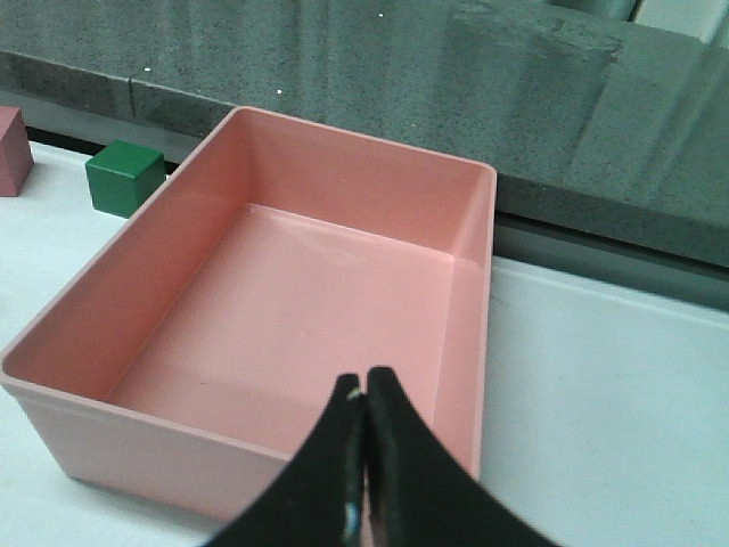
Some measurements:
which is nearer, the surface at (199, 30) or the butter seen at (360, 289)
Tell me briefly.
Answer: I don't see any butter in this image.
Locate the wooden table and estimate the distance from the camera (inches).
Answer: I can't answer that: there isn't a wooden table in the photo.
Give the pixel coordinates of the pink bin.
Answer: (309, 309)
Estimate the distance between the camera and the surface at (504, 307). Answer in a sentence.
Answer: Seen from the camera, the surface at (504, 307) lies at a depth of 20.2 in.
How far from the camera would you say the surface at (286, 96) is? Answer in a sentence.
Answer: Relative to the camera, the surface at (286, 96) sits at a depth of 21.8 in.
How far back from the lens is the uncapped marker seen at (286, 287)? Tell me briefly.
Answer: I can't find the uncapped marker in this picture.
